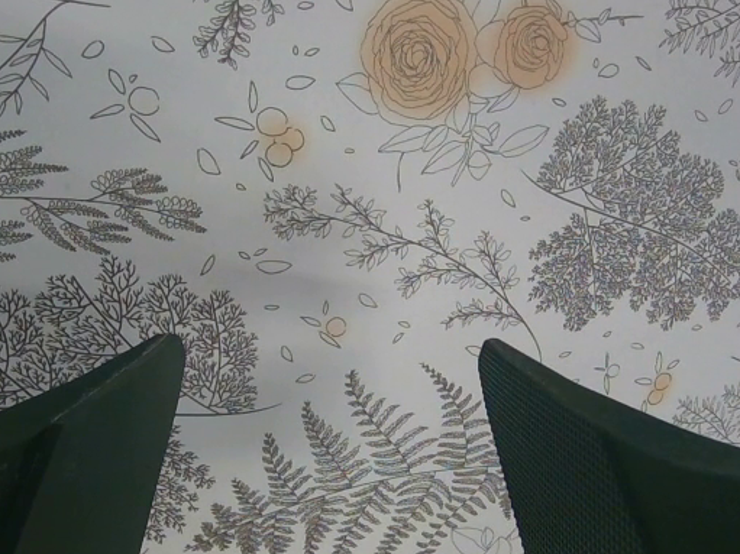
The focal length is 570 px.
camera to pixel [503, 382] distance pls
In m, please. 0.129
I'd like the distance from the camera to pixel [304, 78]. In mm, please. 169
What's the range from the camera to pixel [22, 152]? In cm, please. 14.7
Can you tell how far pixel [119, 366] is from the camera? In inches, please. 4.5
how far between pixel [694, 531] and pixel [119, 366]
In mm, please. 101
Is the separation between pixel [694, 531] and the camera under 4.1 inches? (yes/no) Yes.
